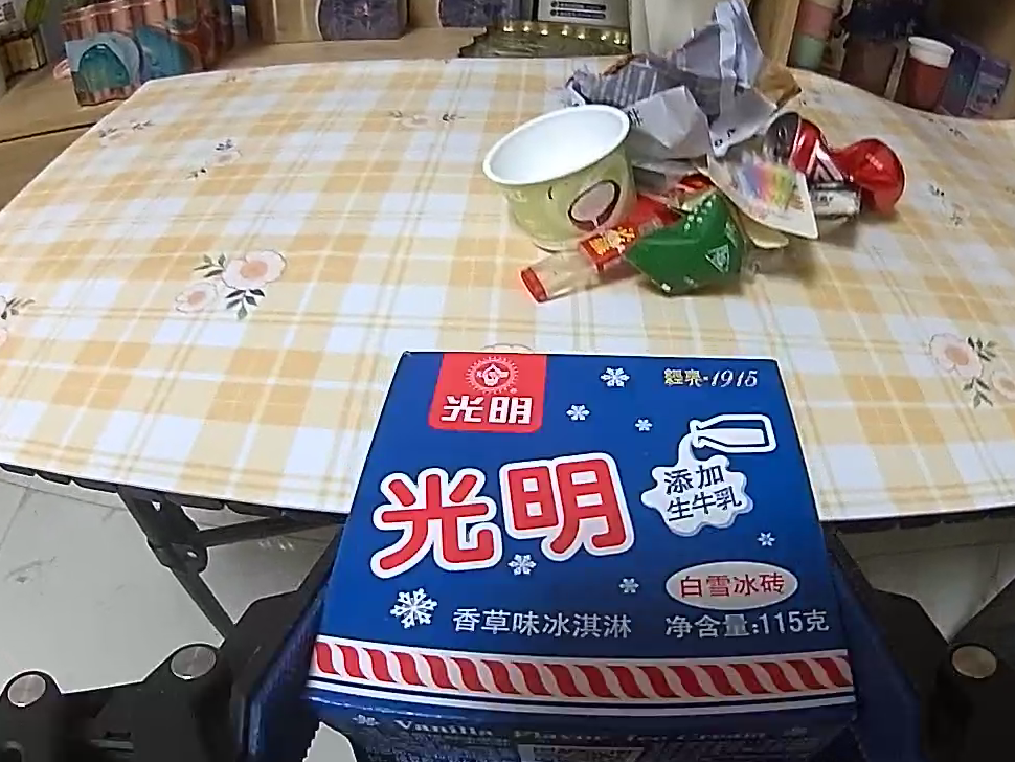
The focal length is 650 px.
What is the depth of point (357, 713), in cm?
7.9
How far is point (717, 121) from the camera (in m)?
0.374
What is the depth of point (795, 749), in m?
0.087
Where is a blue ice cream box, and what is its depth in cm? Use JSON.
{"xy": [585, 554], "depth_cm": 10.2}
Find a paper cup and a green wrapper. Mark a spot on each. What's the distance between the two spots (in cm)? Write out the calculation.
Paper cup: pixel (569, 187), depth ~ 33.2 cm
Green wrapper: pixel (690, 255), depth ~ 33.4 cm
Difference in the image plane ~ 7.3 cm
Depth difference = 33.4 - 33.2 = 0.2 cm
Straight-line distance = sqrt(difference in the image plane**2 + depth difference**2) = sqrt(7.3**2 + 0.2**2) = 7.3 cm
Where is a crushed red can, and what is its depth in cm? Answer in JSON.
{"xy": [850, 160], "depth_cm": 44.5}
